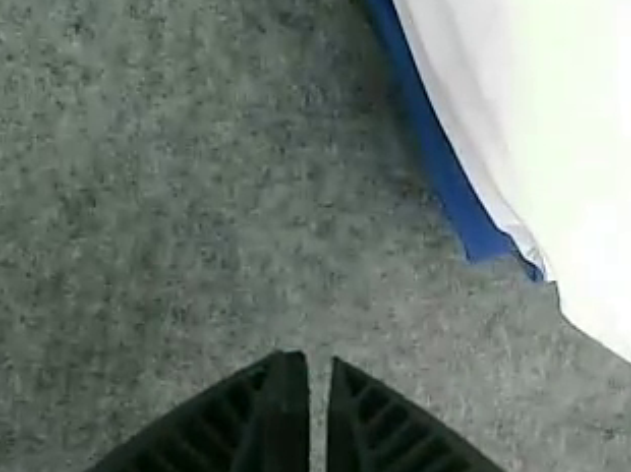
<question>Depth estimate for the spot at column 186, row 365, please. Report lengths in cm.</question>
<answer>25.8</answer>
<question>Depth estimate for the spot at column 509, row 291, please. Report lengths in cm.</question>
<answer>29.7</answer>
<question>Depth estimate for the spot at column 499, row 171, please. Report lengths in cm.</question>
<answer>23.6</answer>
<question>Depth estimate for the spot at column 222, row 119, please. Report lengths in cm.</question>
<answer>25.6</answer>
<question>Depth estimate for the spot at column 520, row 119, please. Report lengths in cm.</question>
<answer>23.2</answer>
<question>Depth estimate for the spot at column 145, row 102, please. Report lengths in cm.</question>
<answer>24.8</answer>
